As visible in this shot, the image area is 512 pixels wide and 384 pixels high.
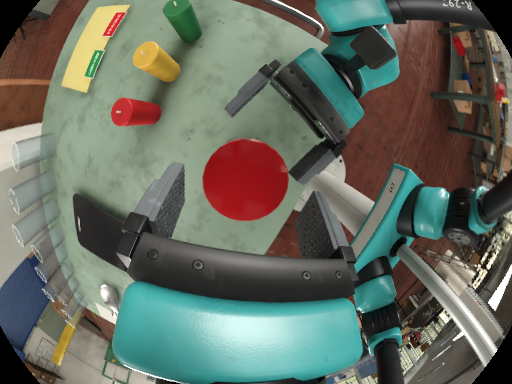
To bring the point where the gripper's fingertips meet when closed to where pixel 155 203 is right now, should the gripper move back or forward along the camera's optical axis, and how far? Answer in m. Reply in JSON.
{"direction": "back", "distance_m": 0.052}

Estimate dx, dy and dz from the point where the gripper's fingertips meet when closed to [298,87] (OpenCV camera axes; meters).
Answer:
(0.047, -0.101, 0.009)

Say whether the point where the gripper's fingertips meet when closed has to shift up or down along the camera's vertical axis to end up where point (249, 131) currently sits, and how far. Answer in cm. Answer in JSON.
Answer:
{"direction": "up", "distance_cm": 9.8}

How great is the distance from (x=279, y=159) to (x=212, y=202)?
0.071 metres

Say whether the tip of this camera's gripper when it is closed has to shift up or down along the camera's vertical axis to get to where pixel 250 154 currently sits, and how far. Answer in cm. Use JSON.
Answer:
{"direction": "up", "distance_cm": 3.5}

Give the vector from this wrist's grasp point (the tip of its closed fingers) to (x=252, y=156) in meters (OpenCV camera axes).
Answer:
(0.004, -0.033, 0.013)

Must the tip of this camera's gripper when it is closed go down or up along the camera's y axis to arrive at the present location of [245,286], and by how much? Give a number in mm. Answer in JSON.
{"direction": "down", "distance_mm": 30}

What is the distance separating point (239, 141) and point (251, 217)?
0.236 ft

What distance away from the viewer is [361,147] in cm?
117.6

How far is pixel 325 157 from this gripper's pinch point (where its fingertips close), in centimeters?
10.2

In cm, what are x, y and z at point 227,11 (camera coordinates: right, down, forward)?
(-4.8, -30.2, 17.5)

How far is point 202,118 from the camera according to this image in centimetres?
24.6

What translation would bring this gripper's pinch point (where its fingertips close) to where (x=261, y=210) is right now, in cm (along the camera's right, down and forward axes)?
(1.3, 1.4, 3.3)

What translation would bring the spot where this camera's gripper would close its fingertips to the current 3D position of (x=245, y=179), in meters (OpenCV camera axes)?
(-0.002, -0.014, 0.020)

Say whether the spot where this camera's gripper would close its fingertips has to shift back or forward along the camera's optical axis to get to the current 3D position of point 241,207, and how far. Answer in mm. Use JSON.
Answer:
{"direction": "forward", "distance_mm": 30}

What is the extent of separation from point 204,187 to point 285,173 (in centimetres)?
7.3

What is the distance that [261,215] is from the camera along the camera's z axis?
0.545 ft

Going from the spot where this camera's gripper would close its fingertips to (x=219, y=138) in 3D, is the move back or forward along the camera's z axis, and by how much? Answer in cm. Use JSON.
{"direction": "forward", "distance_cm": 13.0}

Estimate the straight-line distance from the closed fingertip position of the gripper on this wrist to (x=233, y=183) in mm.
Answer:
26

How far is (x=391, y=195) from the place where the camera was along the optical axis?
16.01 inches
